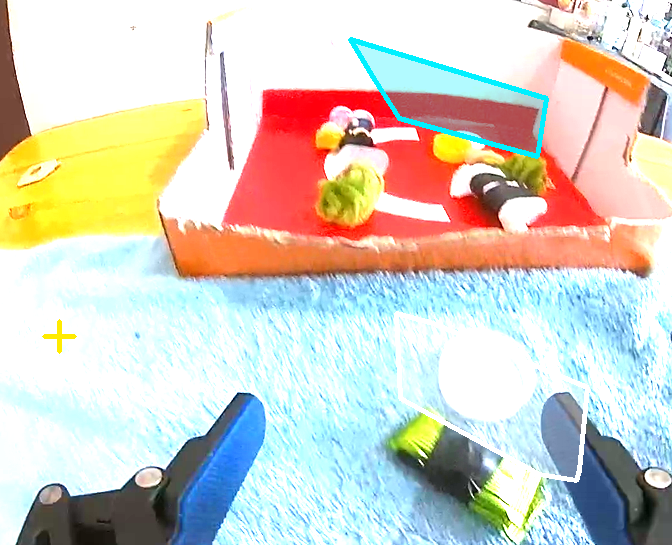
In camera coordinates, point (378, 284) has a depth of 0.177 m.
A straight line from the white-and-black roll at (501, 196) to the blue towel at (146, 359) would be 0.208 m long.
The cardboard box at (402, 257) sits 0.163 m from the camera.
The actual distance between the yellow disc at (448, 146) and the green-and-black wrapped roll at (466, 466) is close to 0.238 m.
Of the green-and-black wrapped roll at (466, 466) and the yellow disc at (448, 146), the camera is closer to the green-and-black wrapped roll.
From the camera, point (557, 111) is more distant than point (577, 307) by 0.116 m.
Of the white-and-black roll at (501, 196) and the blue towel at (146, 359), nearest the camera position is the blue towel.
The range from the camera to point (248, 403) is 0.103 m.
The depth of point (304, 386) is 0.155 m.
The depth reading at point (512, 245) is 0.157 m.
